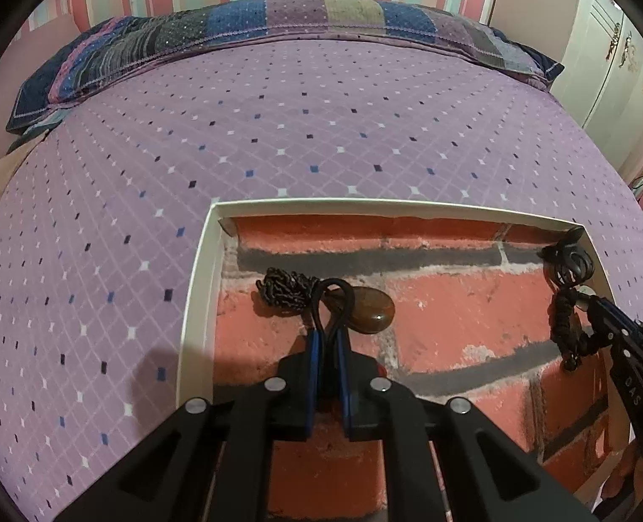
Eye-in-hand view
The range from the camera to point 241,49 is 44.7 cm.
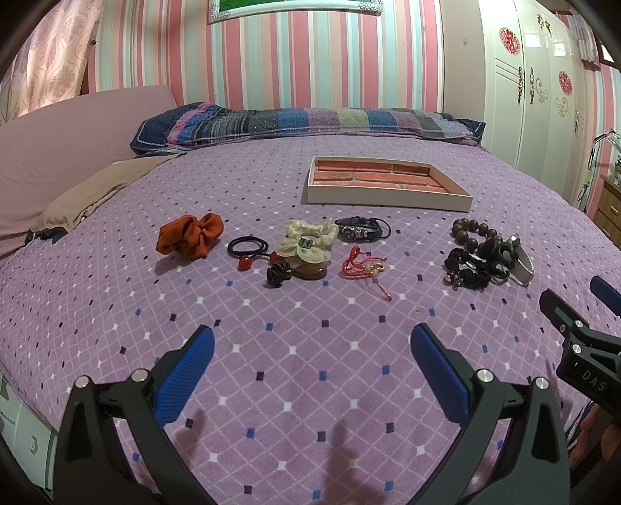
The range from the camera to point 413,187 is 50.3 cm.
